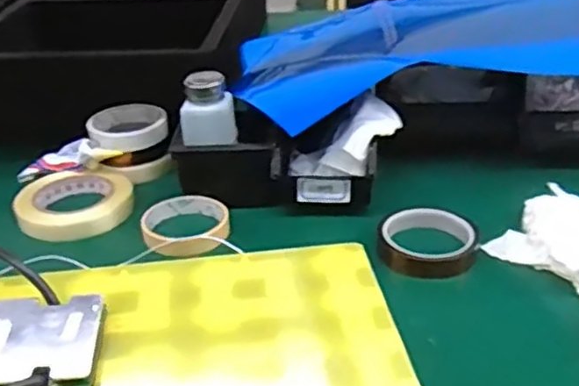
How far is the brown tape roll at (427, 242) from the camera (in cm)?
63.9
